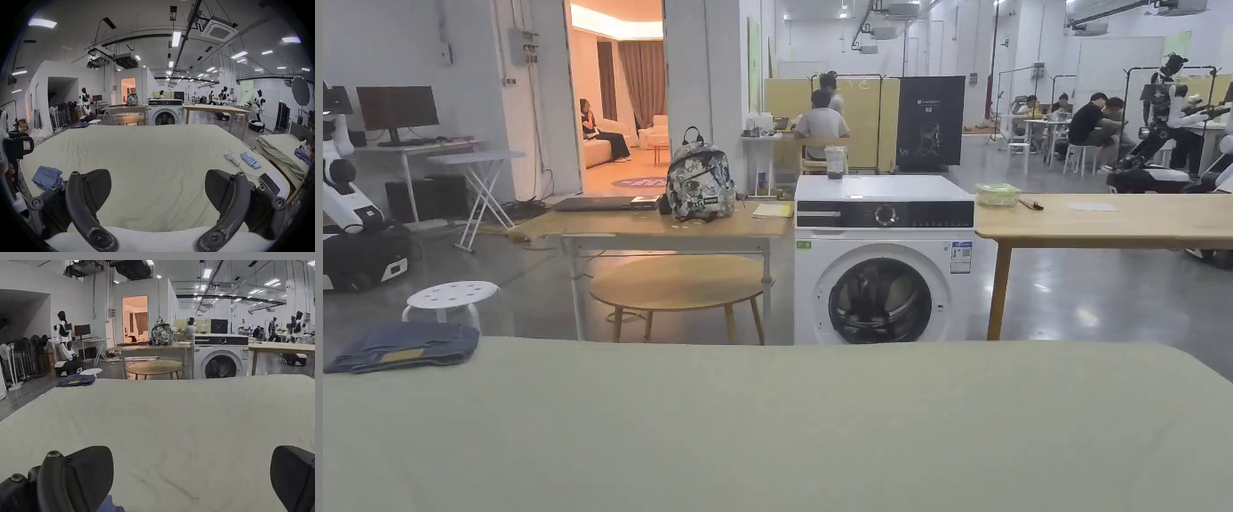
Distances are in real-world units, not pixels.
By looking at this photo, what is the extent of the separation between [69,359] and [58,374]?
47.0 cm

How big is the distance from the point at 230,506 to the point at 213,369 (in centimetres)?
153.4

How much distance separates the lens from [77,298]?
5.04m

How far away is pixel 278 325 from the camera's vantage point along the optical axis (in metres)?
5.06

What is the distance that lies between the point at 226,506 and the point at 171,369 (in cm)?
171.0

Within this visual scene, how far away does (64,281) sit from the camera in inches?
165.60

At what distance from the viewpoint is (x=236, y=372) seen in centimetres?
156.5

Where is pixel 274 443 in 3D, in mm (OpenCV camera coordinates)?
(375, 207, 408)

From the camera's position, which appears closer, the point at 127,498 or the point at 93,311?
the point at 127,498

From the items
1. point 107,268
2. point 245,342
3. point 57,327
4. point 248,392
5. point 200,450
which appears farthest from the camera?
point 107,268

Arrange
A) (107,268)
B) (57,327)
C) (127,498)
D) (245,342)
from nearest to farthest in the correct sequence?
(127,498) < (245,342) < (57,327) < (107,268)

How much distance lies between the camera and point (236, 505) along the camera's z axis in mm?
263

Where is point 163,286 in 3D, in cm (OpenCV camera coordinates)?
(10.0, -411.4, 570.5)

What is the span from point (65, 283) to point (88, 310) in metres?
1.64

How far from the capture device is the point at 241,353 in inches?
57.68

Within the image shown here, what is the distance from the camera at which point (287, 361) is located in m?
3.26

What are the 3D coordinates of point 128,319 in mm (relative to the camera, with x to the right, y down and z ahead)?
(-1400, -2936, 6644)

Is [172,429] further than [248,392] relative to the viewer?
No

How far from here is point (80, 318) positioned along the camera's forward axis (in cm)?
537.7

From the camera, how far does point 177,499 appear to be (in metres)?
0.32

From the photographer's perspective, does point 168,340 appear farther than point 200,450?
Yes

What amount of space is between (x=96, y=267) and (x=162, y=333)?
5276 mm

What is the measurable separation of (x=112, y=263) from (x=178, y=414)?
613.2 cm
